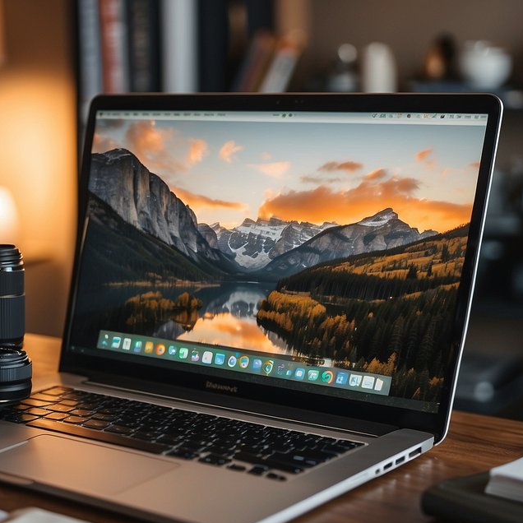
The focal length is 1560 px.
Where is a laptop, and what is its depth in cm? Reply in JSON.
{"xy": [248, 309], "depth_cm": 113.9}
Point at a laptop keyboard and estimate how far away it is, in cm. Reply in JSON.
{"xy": [175, 432], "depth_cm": 106.3}
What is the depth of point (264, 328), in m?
1.129
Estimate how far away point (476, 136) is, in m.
1.056
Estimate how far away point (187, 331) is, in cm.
117.3
